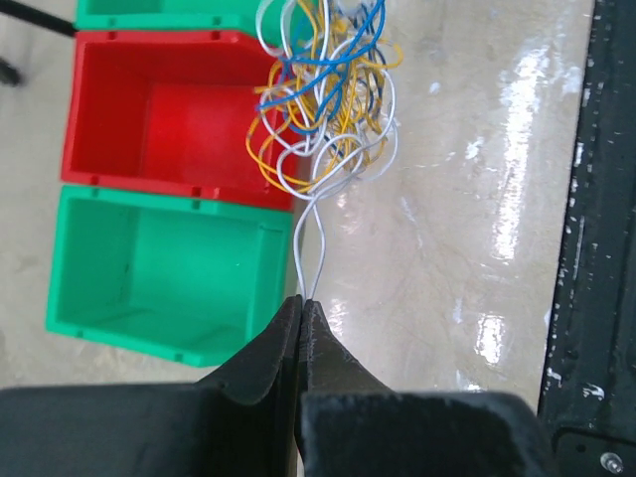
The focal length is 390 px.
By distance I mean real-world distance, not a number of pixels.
**Question:** How far is the spot at pixel 457,79 from the spot at pixel 523,198?
**Answer:** 10.9 centimeters

**Question:** Work out how far the spot at pixel 362,177 is from the camera's viewpoint.
**Answer:** 32.8 centimeters

**Question:** please estimate depth for the spot at pixel 457,79
**Answer:** 31.0 centimeters

**Question:** In this picture, how far from the camera is the spot at pixel 591,110?
**Answer:** 28.6 centimeters

**Question:** What's the as-the-crow-flies distance from the spot at pixel 591,110 to the spot at pixel 444,65?
**Answer:** 11.5 centimeters

**Question:** Estimate the distance from the camera to the spot at pixel 444,65.
**Answer:** 31.2 centimeters

**Question:** In this image, is the spot at pixel 523,198 over 60 centimeters away from the camera? Write 1 for yes and 0 for no.
**Answer:** 0

**Question:** Find the real distance, not the image one, between the spot at pixel 171,63 and the spot at pixel 352,306.
**Answer:** 25.2 centimeters

